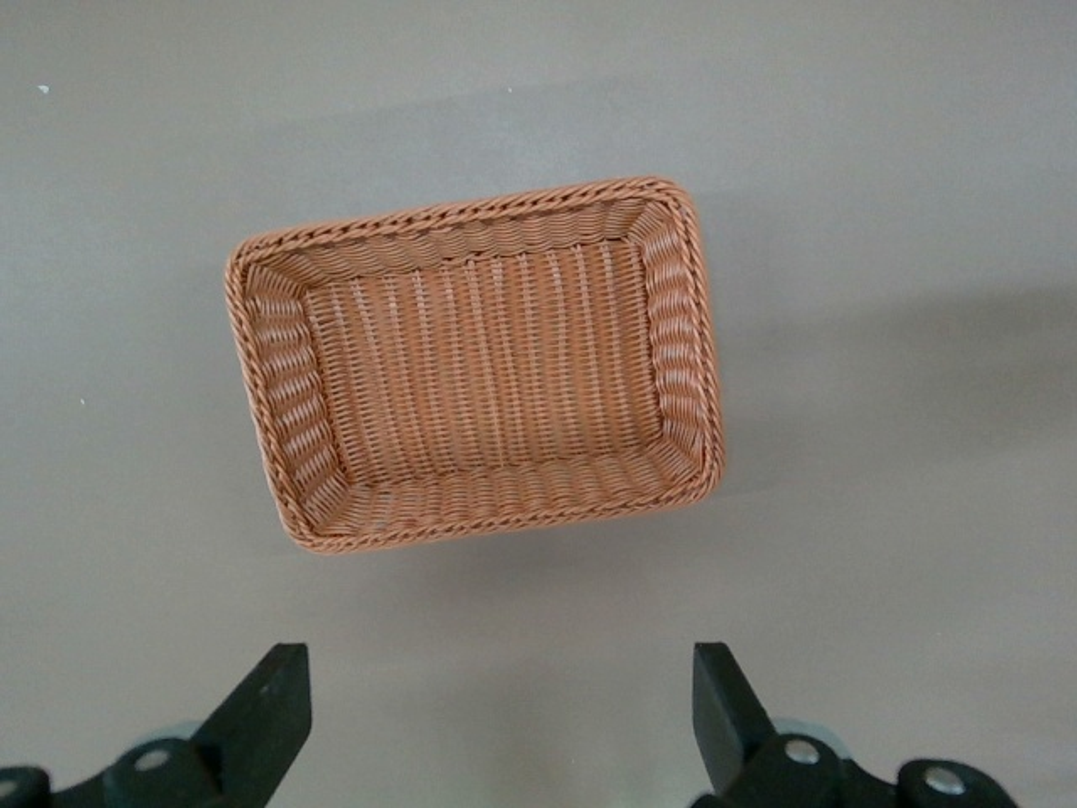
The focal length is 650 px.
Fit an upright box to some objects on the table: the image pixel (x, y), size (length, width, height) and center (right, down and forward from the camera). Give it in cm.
brown wicker basket: [546, 357], [33.7, 24.0, 6.1], [-4.3, -2.7, 50.4] cm

